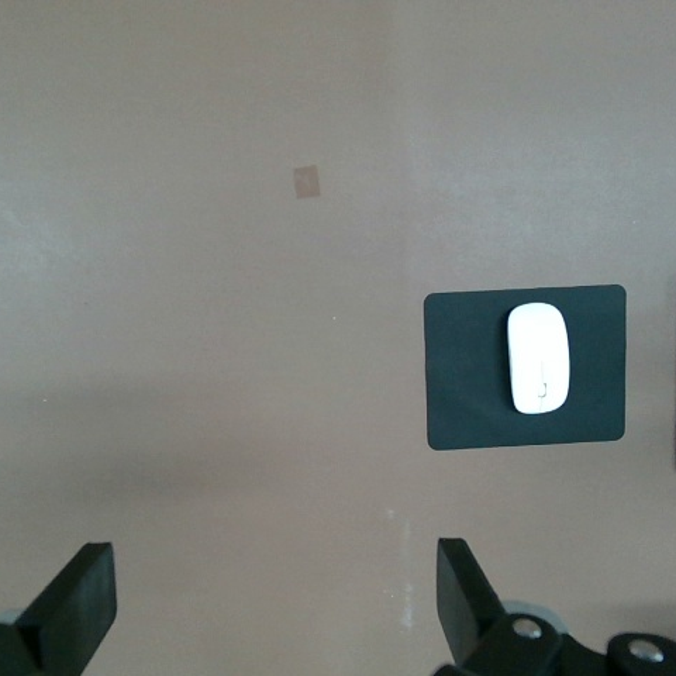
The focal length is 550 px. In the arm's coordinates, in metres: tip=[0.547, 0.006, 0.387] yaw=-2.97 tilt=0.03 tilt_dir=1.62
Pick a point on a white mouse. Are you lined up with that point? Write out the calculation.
White mouse: pixel (538, 334)
Spot straight below the gripper: (304, 360)
Gap right in the image ~ 0.231 m
Gap up in the image ~ 0.023 m
Image right, in the arm's axes = (cos(yaw), sin(yaw)) = (cos(-2.97), sin(-2.97)) = (-0.985, -0.171)
Image up, in the arm's axes = (-sin(yaw), cos(yaw)) = (0.171, -0.985)
Move = gap right * image right + gap up * image up = 0.231 * (-0.985, -0.171) + 0.023 * (0.171, -0.985) = (-0.224, -0.062) m
New position = tip + move = (0.547, 0.006) + (-0.224, -0.062) = (0.323, -0.056) m
Length of the move = sqrt((-0.224)**2 + (-0.062)**2) = 0.232 m
Lined up (within 0.02 m)? 0.232 >= 0.02, so no
